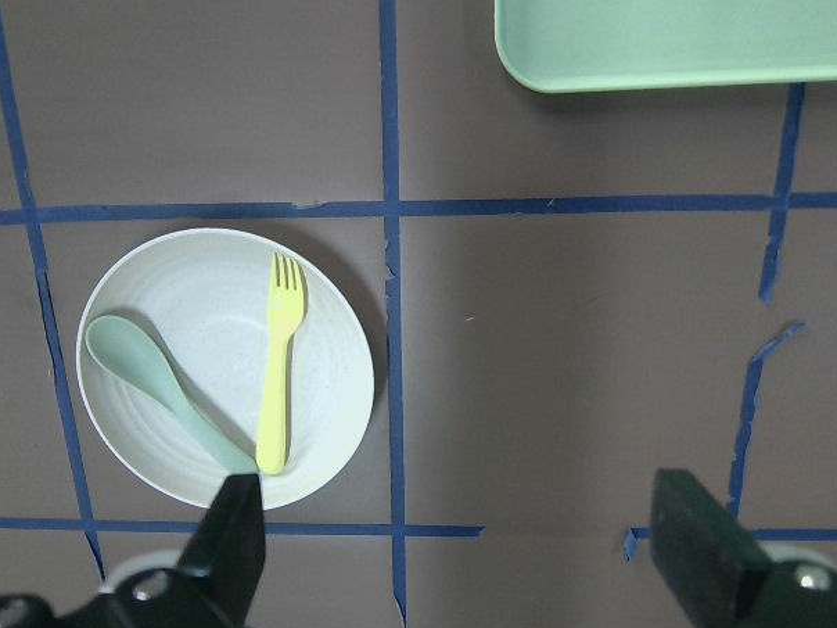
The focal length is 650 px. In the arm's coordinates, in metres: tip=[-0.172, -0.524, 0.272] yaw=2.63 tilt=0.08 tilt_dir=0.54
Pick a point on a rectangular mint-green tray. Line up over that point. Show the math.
Rectangular mint-green tray: at (556, 45)
Going straight down, the gripper lands at: (453, 275)
Error right in the picture ≈ 0.058 m
Error up in the picture ≈ 0.135 m
Picture right, in the arm's axes = (cos(yaw), sin(yaw)) = (cos(2.63), sin(2.63)) = (-0.872, 0.490)
Picture up, in the arm's axes = (-sin(yaw), cos(yaw)) = (-0.490, -0.872)
Move = error right × picture right + error up × picture up = 0.058 × (-0.872, 0.490) + 0.135 × (-0.490, -0.872) = (-0.117, -0.089) m
New position = tip + move = (-0.172, -0.524) + (-0.117, -0.089) = (-0.289, -0.613) m
Length of the move = √((-0.117)² + (-0.089)²) = 0.147 m
Lined up before the move (within 0.02 m)? 0.147 ≥ 0.02, so no
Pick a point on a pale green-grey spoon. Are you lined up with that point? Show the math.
Pale green-grey spoon: at (122, 347)
Going straight down, the gripper lands at: (453, 275)
Error right in the picture ≈ -0.219 m
Error up in the picture ≈ -0.045 m
Picture right, in the arm's axes = (cos(yaw), sin(yaw)) = (cos(2.63), sin(2.63)) = (-0.872, 0.490)
Picture up, in the arm's axes = (-sin(yaw), cos(yaw)) = (-0.490, -0.872)
Move = error right × picture right + error up × picture up = -0.219 × (-0.872, 0.490) + (-0.045) × (-0.490, -0.872) = (0.213, -0.068) m
New position = tip + move = (-0.172, -0.524) + (0.213, -0.068) = (0.041, -0.592) m
Length of the move = √(0.213² + (-0.068)²) = 0.224 m
Lined up (within 0.02 m)? 0.224 ≥ 0.02, so no
